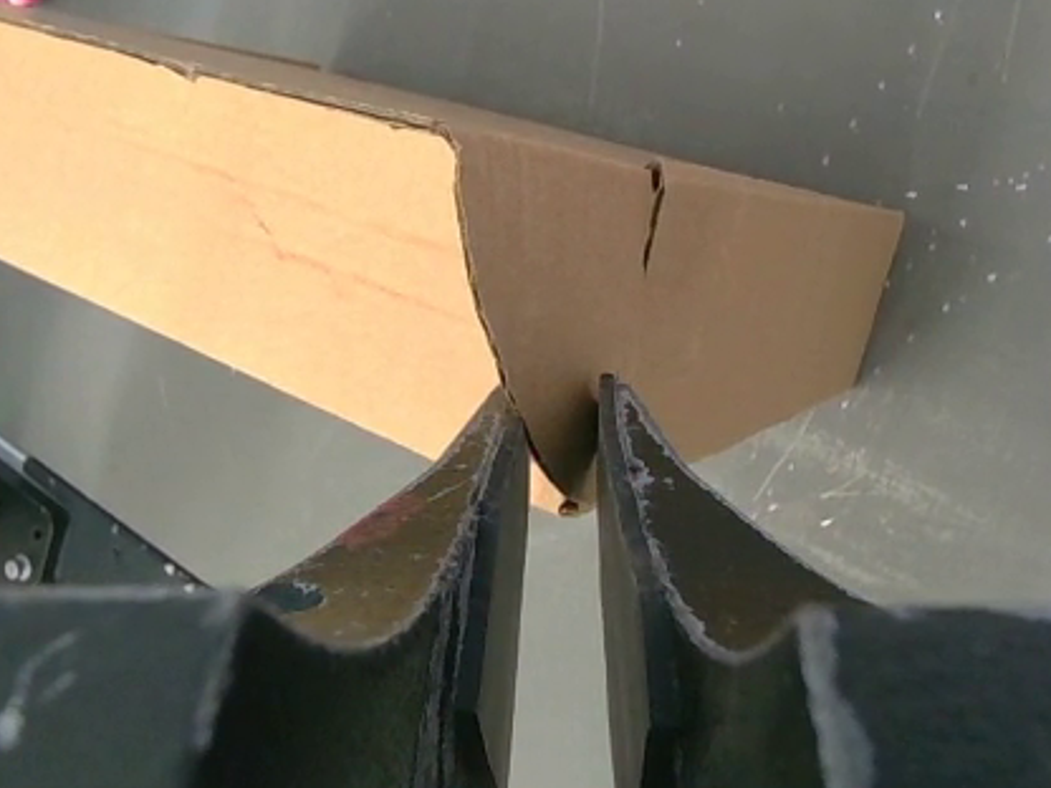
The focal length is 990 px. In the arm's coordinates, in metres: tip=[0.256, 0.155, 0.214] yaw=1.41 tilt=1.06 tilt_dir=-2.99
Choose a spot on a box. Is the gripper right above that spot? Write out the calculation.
Box: pixel (390, 253)
Where the gripper would land: (744, 394)
Error right in the picture: about -0.045 m
Error up in the picture: about 0.026 m
Picture right, in the arm's axes = (cos(yaw), sin(yaw)) = (cos(1.41), sin(1.41)) = (0.160, 0.987)
Picture up, in the arm's axes = (-sin(yaw), cos(yaw)) = (-0.987, 0.160)
Move = error right * picture right + error up * picture up = -0.045 * (0.160, 0.987) + 0.026 * (-0.987, 0.160) = (-0.033, -0.040) m
Goal = tip + move = (0.256, 0.155) + (-0.033, -0.040) = (0.223, 0.115) m
Length of the move = sqrt((-0.033)^2 + (-0.040)^2) = 0.052 m
Lined up (within 0.02 m)? 0.052 >= 0.02, so no
